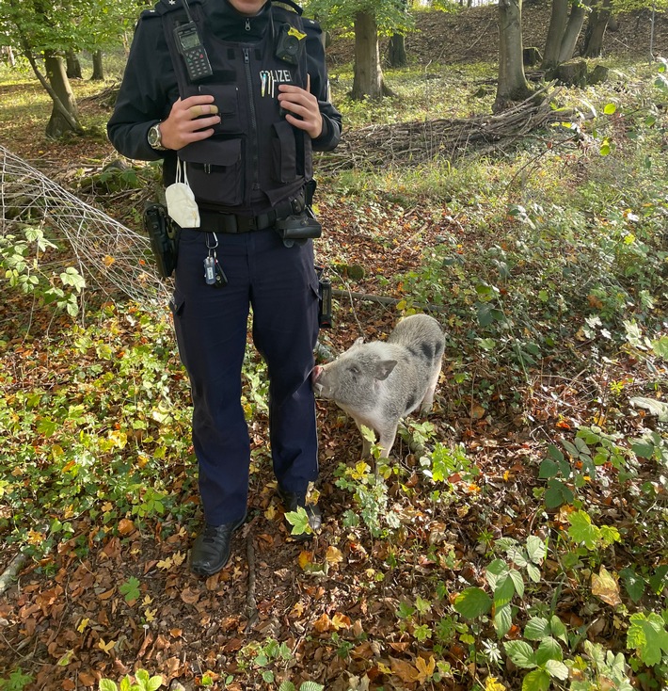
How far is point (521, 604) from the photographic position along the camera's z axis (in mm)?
2627

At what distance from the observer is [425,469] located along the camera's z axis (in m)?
3.48

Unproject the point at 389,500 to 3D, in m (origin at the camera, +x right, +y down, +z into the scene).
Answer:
(0.41, 1.14, 3.37)

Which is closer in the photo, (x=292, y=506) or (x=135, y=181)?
(x=292, y=506)

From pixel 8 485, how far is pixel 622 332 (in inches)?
221

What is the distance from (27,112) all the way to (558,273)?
18.9 meters

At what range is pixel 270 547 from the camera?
10.6ft

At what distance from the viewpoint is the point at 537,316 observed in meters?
4.90

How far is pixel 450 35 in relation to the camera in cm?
2602

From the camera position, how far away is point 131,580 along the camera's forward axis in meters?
2.97

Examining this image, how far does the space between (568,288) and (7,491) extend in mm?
5577

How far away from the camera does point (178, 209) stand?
2.40 m

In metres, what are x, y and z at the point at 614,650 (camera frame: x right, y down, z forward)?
(1.49, 1.62, 2.43)

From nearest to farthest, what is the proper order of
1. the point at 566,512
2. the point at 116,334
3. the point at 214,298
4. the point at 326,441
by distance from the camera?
the point at 214,298 → the point at 566,512 → the point at 326,441 → the point at 116,334

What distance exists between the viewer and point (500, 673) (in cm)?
238

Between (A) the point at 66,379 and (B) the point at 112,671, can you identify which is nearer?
(B) the point at 112,671

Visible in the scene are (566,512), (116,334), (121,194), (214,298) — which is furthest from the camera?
(121,194)

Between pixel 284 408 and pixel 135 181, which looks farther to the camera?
pixel 135 181

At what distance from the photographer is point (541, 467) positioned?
8.55 ft

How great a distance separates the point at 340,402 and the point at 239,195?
1.60 metres

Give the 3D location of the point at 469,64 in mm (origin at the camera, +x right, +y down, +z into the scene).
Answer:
(6528, -13580, 22141)

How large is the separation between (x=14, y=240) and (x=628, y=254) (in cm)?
760

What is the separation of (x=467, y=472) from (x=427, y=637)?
3.58 ft
